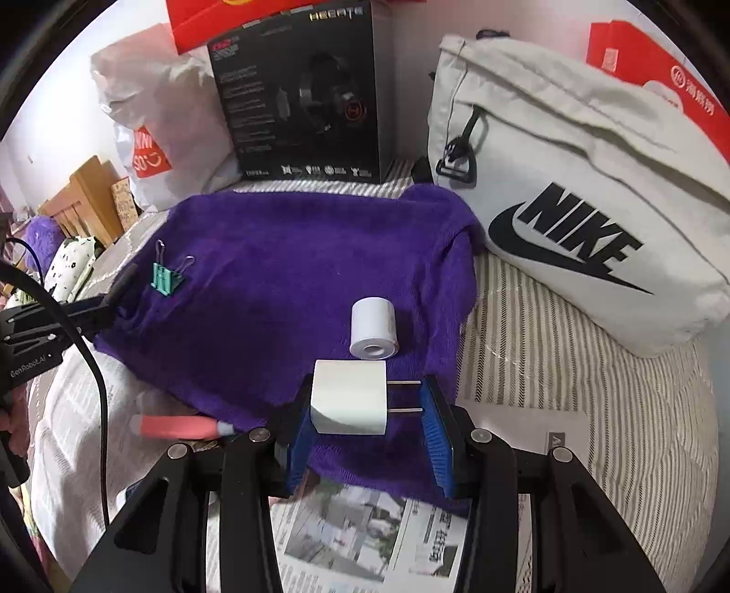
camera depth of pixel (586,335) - 186 millimeters.
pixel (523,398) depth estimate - 163 millimeters.
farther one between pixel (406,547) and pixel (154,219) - Pixel (154,219).
